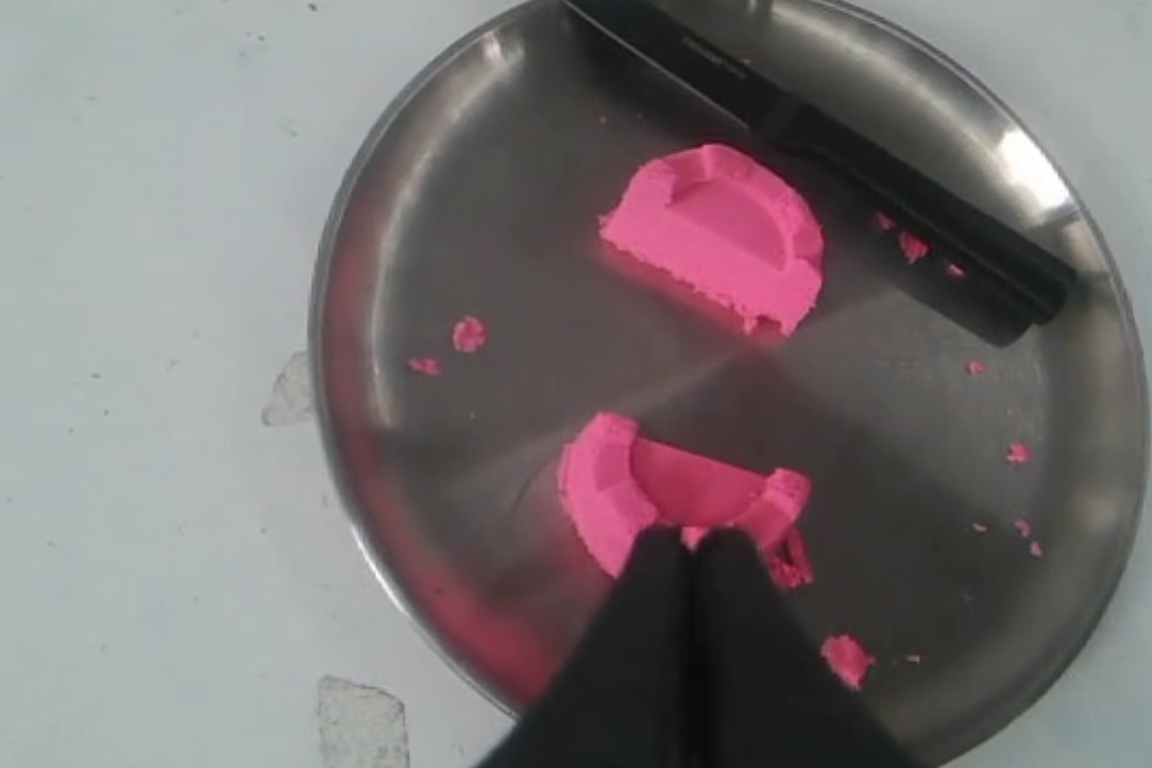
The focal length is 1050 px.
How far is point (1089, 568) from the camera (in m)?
0.335
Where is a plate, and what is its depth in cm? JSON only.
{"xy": [969, 564], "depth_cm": 32.8}
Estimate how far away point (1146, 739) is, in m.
0.327
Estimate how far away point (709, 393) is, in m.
0.326
